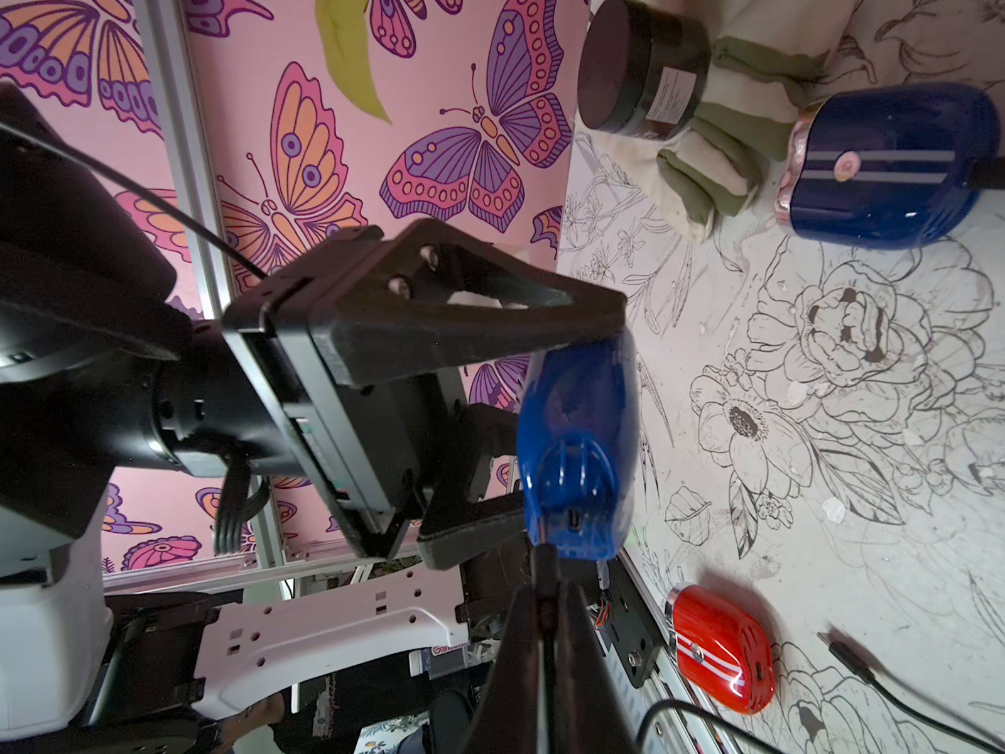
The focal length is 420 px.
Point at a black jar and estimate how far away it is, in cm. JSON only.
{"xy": [646, 53], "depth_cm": 25.1}
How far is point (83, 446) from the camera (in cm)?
15.2
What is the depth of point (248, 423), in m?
0.14
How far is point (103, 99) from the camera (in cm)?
40.9
